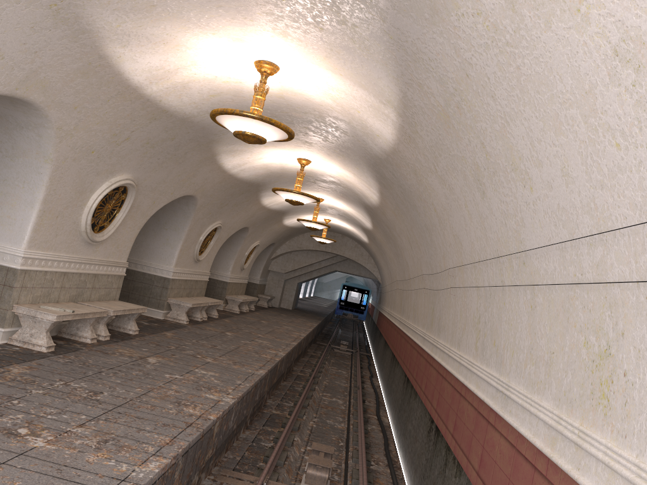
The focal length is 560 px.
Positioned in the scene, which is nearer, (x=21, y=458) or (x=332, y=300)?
(x=21, y=458)

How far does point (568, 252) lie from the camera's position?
3164 millimetres

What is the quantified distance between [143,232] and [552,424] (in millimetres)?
11608

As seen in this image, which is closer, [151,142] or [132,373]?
[132,373]

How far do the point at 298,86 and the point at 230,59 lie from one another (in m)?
0.93

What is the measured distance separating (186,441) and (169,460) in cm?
54

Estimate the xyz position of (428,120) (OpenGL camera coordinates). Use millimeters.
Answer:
(963, 1126, -5159)

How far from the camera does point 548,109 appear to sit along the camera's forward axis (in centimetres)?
294

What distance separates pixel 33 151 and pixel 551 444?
21.6ft

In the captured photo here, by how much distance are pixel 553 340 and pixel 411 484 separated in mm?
5586

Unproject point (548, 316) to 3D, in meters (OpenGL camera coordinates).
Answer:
(1.42, -0.46, -3.54)

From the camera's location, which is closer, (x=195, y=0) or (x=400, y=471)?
(x=195, y=0)

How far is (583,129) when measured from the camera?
2.66 m

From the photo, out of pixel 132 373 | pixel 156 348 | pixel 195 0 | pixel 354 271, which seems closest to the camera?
pixel 195 0

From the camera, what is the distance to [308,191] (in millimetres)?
15197

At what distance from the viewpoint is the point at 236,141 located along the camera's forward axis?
9.96m

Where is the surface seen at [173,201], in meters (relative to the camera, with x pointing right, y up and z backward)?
(-3.38, 0.92, -12.62)

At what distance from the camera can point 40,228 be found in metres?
7.47

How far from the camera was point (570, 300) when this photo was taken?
318 cm

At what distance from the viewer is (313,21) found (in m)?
5.06

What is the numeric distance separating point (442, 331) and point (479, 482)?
324 centimetres

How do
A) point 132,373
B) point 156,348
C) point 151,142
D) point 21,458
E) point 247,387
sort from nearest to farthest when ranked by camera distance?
point 21,458
point 132,373
point 247,387
point 151,142
point 156,348

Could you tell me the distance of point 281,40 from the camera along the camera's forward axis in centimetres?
578
